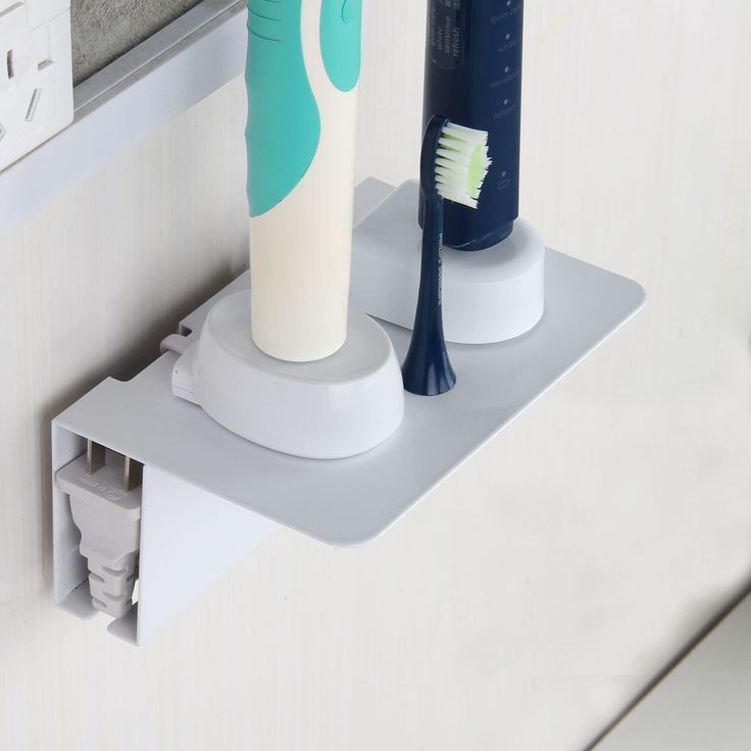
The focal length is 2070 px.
Distance from the white electrical plug near (106, 522) to the surface at (98, 68)?
Answer: 13.6 cm
What depth does the camera see the white electrical plug near (106, 522) at?
Answer: 60.9 cm
What's the camera's distance to the second charging base near (466, 277)?
Answer: 60.7 cm
Does the wall-mounted toothbrush holder near (289, 490) sit beyond the 100 cm mark from the camera? (Y/N)
Answer: N
Where along the depth axis is the white charging base near (293, 390), counting from the camera?
Answer: 56.3 cm
Estimate how far from the lens the surface at (397, 10) is.
Answer: 66.6 cm
